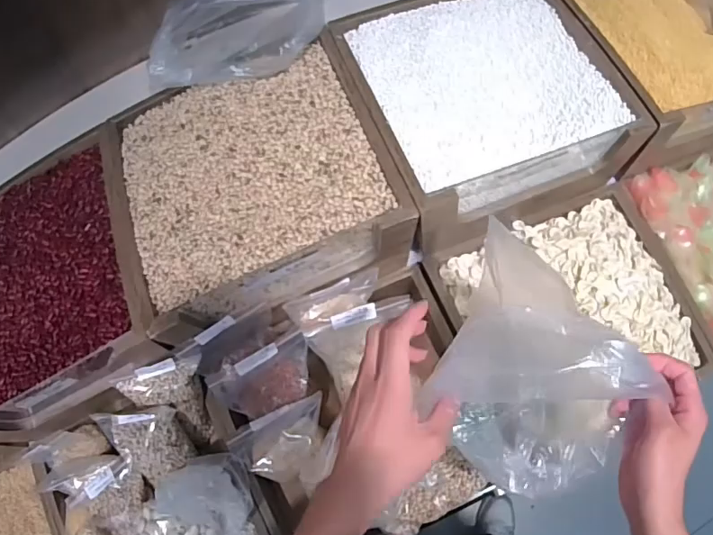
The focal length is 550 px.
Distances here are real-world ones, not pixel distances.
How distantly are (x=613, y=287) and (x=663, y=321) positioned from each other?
10.2 centimetres

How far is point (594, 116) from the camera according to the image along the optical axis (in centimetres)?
67.0

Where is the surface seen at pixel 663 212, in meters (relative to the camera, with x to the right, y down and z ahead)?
(0.478, -0.095, 0.772)

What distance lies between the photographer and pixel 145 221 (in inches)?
25.57

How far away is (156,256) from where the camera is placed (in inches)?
25.06

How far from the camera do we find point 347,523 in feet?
1.264

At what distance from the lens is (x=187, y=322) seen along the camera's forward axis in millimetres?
645

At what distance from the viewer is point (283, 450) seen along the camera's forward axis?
2.241 feet

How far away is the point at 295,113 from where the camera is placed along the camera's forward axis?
2.278 feet

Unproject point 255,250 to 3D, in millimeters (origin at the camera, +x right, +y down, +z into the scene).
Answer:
(-116, -20, 625)

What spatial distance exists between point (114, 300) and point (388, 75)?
0.451 metres

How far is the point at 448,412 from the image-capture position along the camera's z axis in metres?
0.423

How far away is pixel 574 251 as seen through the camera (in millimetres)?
717

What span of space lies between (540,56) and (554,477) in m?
0.593

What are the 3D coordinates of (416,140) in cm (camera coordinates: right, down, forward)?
(7.0, -15.7, 67.1)

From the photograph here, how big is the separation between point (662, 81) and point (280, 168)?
53.0 cm
